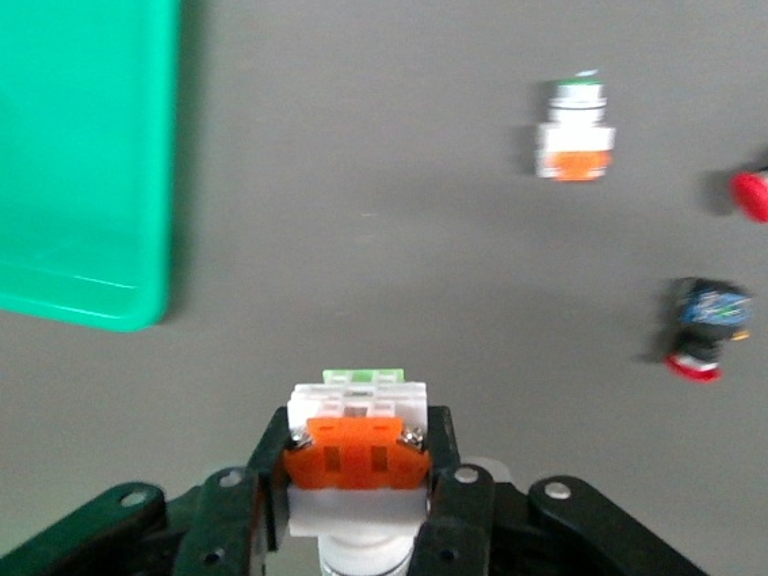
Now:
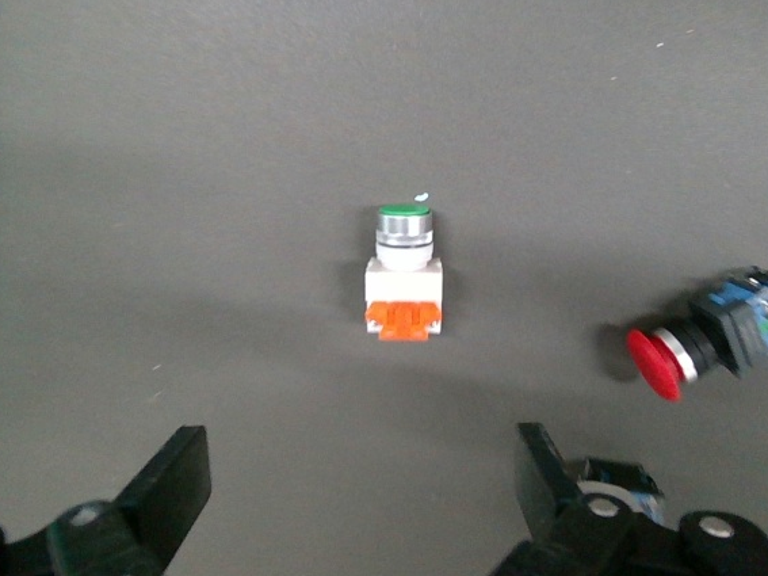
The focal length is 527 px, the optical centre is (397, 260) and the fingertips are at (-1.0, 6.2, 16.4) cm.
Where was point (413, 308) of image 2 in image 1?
[580, 157]
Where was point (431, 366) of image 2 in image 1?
[589, 202]
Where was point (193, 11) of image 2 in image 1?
out of view
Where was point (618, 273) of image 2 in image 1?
[731, 130]
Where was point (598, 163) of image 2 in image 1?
[727, 42]
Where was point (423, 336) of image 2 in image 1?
[586, 178]
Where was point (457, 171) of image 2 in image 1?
[618, 50]
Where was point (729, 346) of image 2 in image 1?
out of view
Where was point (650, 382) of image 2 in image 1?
[750, 211]
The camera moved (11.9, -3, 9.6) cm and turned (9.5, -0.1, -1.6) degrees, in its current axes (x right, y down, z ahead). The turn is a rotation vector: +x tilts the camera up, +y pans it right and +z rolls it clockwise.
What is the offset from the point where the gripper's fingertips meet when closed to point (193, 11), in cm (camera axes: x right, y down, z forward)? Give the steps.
Same point in image 1: out of view, so can't triangulate
Depth by eye: about 25.0 cm
Right of the camera: about -9.8 cm
Down from the camera: about -12.0 cm
From the fingertips = (right, down, depth) - fingertips = (-9.8, -12.0, 25.0) - (-1.0, 6.2, 16.4) = (-8.8, -18.2, 8.6) cm
Is that point where the fingertips would close? no
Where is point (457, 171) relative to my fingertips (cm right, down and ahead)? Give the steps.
Same point in image 1: (618, 50)
Lens distortion: small
With the camera's turn undone = (618, 50) rotated by (-9.5, 0.1, 1.6) degrees = (613, 152)
Disparity in x = 613 - 457 = 156 px
Pixels from centre = 613 - 397 = 216 px
Depth = (focal length * move right - pixels from centre * move ahead) / disparity = (527 * 11.9 - 216 * 9.6) / 156 = (6271.3 - 2073.6) / 156 = 4197.7 / 156 = 26.9 cm
Right of the camera = (x - centre x) * depth / focal length = (457 - 397) * 26.9 / 527 = 3.1 cm
Down from the camera = (y - centre y) * depth / focal length = (171 - 260) * 26.9 / 527 = -4.5 cm
From the fingertips = (right, down, depth) - fingertips = (3.1, -4.5, 26.9) - (-1.0, 6.2, 16.4) = (4.1, -10.7, 10.5) cm
Is that point where the fingertips would close? no
